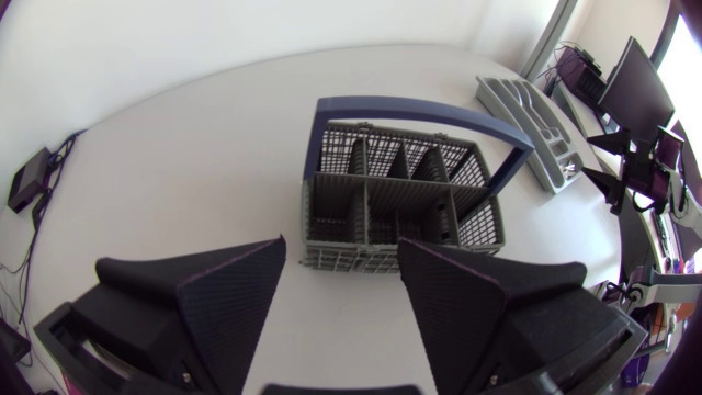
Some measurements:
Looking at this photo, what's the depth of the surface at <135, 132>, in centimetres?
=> 40.1
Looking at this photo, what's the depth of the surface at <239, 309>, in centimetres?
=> 6.5
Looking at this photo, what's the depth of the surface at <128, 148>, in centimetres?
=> 37.7
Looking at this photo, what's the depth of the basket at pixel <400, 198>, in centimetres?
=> 29.0
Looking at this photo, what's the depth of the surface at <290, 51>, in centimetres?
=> 57.8
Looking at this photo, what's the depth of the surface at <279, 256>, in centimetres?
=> 9.9
